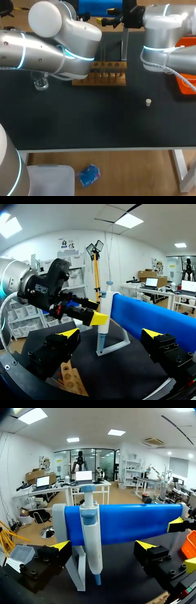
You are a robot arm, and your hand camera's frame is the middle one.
Input: How far is point [76, 261] from the pipette seen at [104, 310] (metres)?
Output: Somewhere around 1.7 m.
Input: How far off is the pipette seen at [104, 310] from whoever took this picture (metres)?
Output: Approximately 0.2 m.
Input: How far does the camera sit from point [76, 240] (metres)?
Output: 1.9 m or so.
